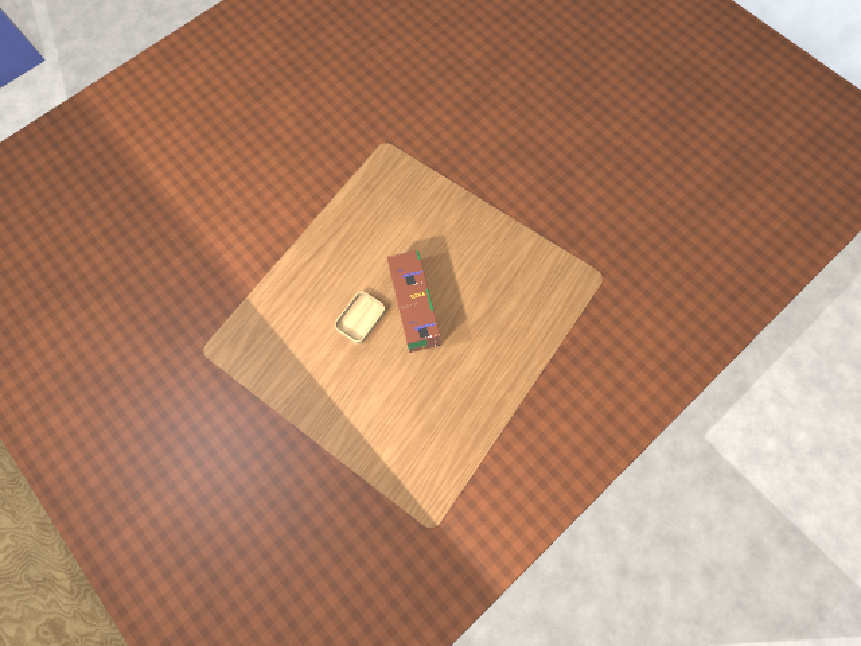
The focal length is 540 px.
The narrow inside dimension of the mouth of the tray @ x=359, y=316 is 4.9 cm.
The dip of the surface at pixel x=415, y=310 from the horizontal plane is 0 degrees.
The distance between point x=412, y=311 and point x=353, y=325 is 10.9 cm.
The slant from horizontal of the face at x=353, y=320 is 1 degree.
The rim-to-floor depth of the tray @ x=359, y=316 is 1.3 cm.
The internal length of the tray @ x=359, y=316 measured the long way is 7.0 cm.
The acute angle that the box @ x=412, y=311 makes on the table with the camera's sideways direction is 77 degrees.
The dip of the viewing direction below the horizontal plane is 72 degrees.
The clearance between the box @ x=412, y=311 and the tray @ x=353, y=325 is 2.1 cm.
